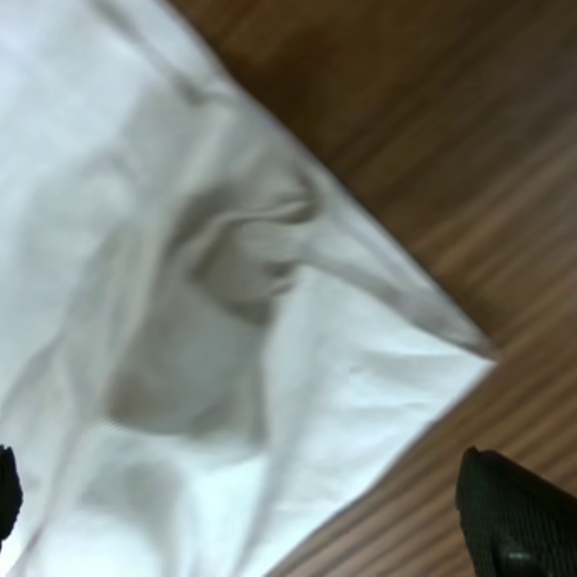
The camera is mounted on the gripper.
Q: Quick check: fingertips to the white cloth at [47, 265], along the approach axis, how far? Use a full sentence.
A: In the gripper's forward direction, the gap from the tips to the white cloth at [47, 265] measures 84 mm.
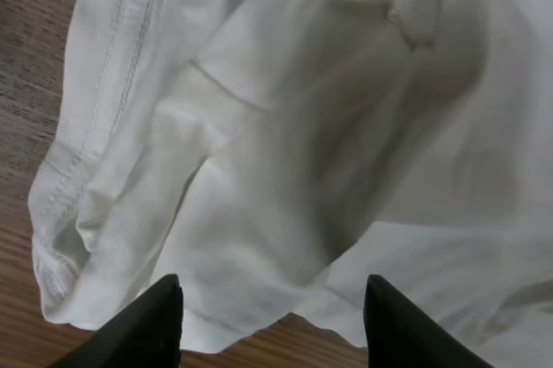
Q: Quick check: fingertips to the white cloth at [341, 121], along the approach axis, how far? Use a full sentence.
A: In the gripper's forward direction, the gap from the tips to the white cloth at [341, 121] measures 53 mm.
